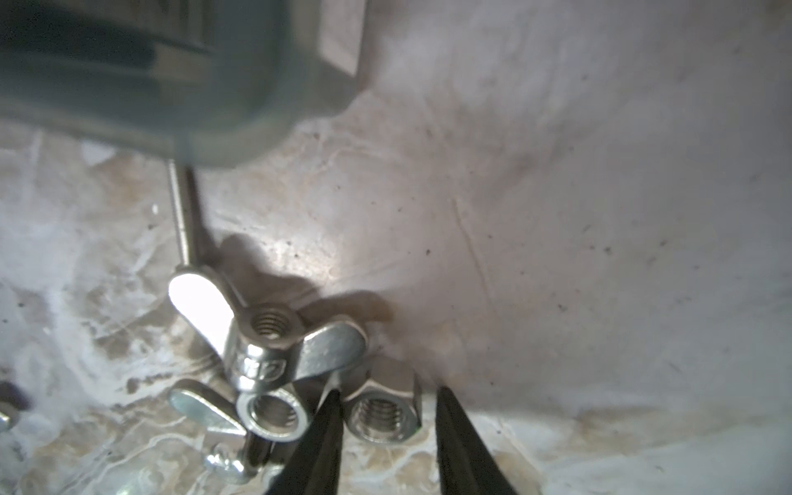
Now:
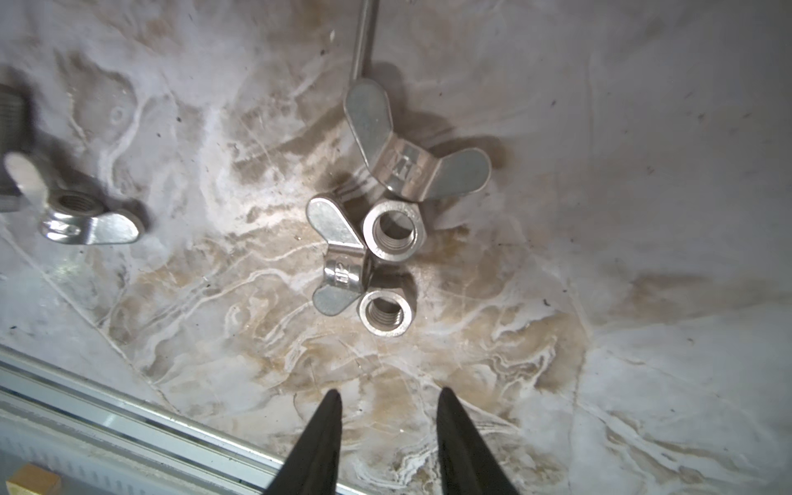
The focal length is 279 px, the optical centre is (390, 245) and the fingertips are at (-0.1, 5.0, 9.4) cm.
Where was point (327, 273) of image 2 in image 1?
[211, 461]
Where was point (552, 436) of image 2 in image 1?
out of view
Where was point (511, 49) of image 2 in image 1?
[361, 203]
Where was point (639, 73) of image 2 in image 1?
[521, 212]
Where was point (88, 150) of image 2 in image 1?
out of view
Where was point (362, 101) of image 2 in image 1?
[190, 292]
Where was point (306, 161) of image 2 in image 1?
[170, 331]
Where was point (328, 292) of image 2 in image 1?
[223, 471]
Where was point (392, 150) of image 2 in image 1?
[235, 344]
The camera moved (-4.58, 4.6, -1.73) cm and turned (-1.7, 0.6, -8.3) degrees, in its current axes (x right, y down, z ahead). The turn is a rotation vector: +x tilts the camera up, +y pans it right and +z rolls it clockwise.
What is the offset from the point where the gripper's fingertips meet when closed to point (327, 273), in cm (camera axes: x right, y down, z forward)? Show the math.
In image 1: (211, 461)
Lens distortion: small
Without the rotation = (211, 461) rotated by (1.7, -0.6, 8.3) degrees = (182, 422)
Shift in y = 422 - 273 = 149 px
Pixels from centre = 422 - 245 = 177 px
Depth = (focal length * move down - pixels from centre * move ahead) / shift = (279 * 4.6 - 177 * (-1.73)) / 149 = (1283.4 - (-306.21)) / 149 = 1589.61 / 149 = 10.7 cm
Right of the camera = (x - centre x) * depth / focal length = (327 - 390) * 10.7 / 279 = -2.4 cm
Down from the camera = (y - centre y) * depth / focal length = (273 - 245) * 10.7 / 279 = 1.1 cm
From the fingertips = (right, down, depth) - fingertips = (-2.4, 1.1, 10.7) - (-0.1, 5.0, 9.4) = (-2.3, -3.9, 1.3) cm
If I closed now, would that point be between the fingertips? no
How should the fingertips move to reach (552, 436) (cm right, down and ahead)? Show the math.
In image 1: out of view, so can't triangulate
Estimated depth ≈ 15.0 cm
Right of the camera ≈ 8.8 cm
Down from the camera ≈ 9.6 cm
From the fingertips = (right, down, depth) - fingertips = (8.8, 9.6, 15.0) - (-0.1, 5.0, 9.4) = (8.9, 4.6, 5.6) cm
If I closed now, would that point be between the fingertips? no
